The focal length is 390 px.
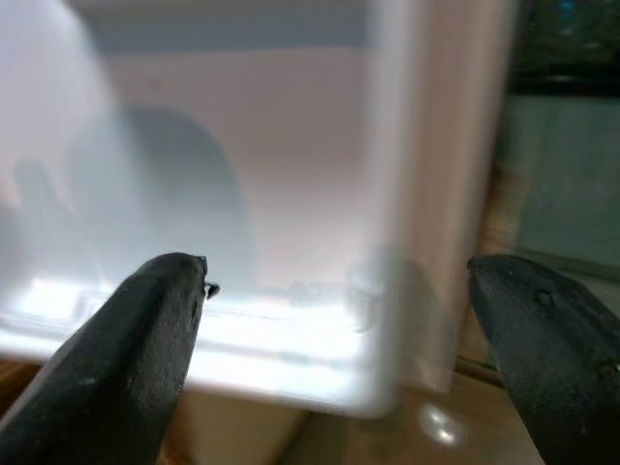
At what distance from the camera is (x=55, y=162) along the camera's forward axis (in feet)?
0.911

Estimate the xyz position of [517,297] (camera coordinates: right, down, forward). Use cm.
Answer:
(4.2, 1.4, 7.9)

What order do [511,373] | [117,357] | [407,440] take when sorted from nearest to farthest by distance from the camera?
1. [117,357]
2. [511,373]
3. [407,440]

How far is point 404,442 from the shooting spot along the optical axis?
33.74 inches

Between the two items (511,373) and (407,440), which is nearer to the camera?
(511,373)

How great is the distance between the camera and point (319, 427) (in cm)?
87.7

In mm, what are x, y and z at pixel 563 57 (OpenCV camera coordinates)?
(560, -372, 865)

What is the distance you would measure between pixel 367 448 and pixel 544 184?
71.3 cm

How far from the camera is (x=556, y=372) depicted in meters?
0.069

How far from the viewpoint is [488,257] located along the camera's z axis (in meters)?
0.097

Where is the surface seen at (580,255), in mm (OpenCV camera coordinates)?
(628, 66, 907)

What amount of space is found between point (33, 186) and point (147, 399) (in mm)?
284

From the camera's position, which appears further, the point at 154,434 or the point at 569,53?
the point at 569,53

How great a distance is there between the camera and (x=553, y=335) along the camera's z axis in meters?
0.068

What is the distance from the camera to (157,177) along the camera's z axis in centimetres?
26.8

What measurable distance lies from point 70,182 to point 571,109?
39.10 inches

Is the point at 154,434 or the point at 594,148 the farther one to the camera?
the point at 594,148

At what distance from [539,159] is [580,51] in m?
0.239

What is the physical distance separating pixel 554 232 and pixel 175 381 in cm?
101.7

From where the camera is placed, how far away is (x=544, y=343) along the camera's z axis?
0.071 meters

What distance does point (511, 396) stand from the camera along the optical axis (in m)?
0.084

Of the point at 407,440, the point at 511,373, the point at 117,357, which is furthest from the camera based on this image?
the point at 407,440
